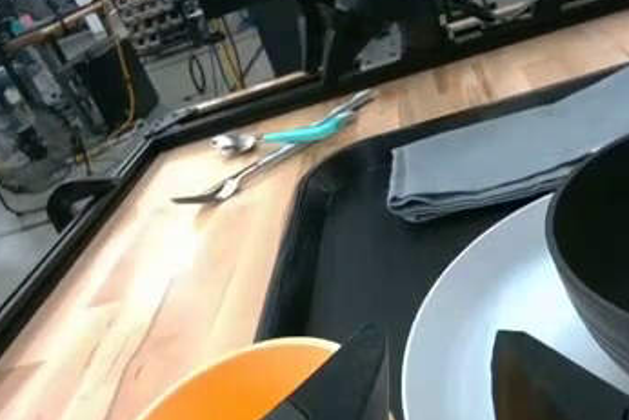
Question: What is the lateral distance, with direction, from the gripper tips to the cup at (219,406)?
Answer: 6.5 cm to the left.

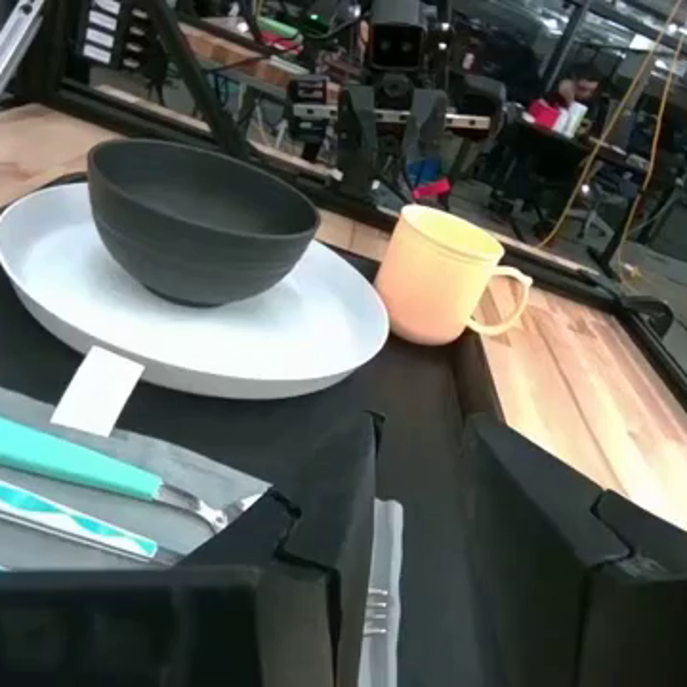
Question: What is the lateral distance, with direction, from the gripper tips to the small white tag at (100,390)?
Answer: 13.7 cm to the left.

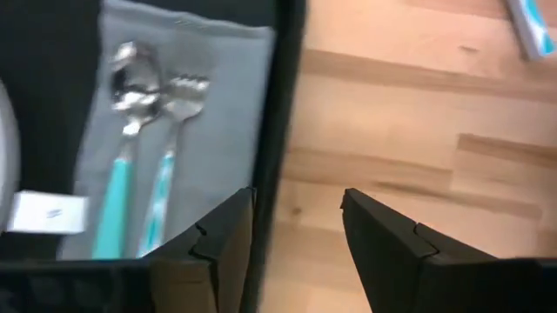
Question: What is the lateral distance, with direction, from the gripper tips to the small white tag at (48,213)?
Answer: 16.4 cm to the left.

